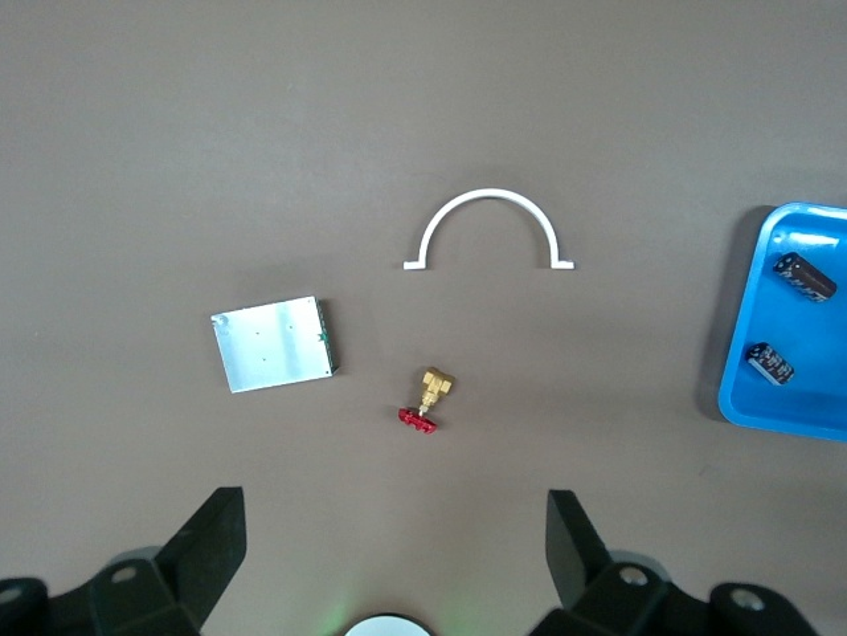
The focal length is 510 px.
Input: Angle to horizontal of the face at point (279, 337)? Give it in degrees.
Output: 1
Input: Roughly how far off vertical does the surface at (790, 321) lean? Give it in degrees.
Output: 90
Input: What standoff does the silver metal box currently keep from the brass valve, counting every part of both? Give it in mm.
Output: 106
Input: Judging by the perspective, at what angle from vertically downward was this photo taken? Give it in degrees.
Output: 10
